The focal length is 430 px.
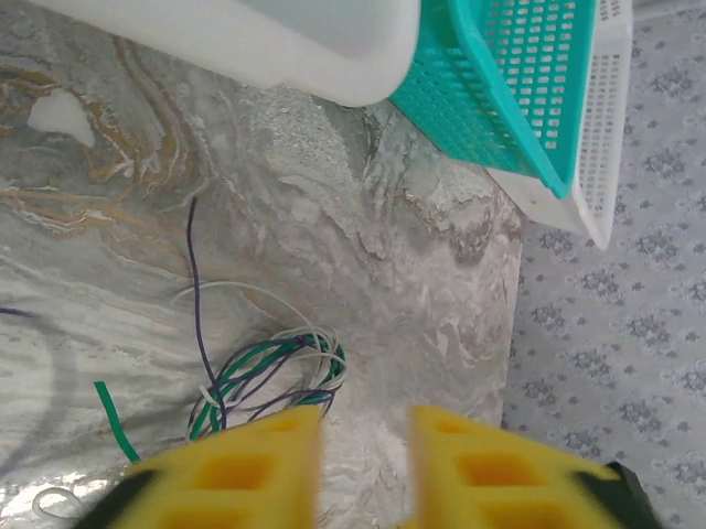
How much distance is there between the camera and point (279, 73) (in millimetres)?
105

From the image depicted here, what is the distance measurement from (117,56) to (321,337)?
0.188 metres

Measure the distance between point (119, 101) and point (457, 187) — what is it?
12.79 inches

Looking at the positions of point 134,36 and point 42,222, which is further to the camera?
point 42,222

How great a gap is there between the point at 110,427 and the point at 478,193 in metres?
0.406

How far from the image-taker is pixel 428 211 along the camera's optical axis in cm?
38.9

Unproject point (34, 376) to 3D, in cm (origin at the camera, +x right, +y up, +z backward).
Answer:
(-11.9, -4.1, -15.7)

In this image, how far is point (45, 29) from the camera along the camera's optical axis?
0.152 metres

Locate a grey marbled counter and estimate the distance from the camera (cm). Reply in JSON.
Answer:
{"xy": [386, 243], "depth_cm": 33.8}

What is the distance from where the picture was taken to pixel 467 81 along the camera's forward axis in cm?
23.9

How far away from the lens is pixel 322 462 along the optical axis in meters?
0.295

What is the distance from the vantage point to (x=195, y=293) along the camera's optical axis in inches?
8.21

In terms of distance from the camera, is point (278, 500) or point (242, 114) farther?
point (242, 114)

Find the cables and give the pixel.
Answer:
(270, 380)

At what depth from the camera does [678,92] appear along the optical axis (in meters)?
0.594

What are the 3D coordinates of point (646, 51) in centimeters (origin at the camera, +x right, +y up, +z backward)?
(42.0, 31.2, -62.3)

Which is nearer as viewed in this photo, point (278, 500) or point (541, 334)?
point (278, 500)

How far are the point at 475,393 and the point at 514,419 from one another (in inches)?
7.63

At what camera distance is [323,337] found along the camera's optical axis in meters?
0.287
